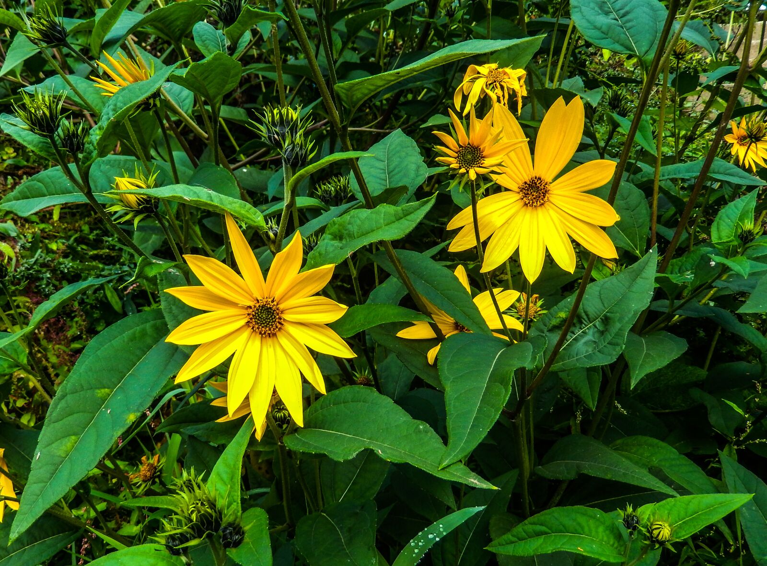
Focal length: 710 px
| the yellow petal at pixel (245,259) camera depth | 283 millimeters. |
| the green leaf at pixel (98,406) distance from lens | 277 millimeters. |
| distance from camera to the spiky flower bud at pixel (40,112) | 271 millimeters. |
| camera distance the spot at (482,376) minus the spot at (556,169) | -52 millimeters. |
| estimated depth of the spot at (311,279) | 281 millimeters. |
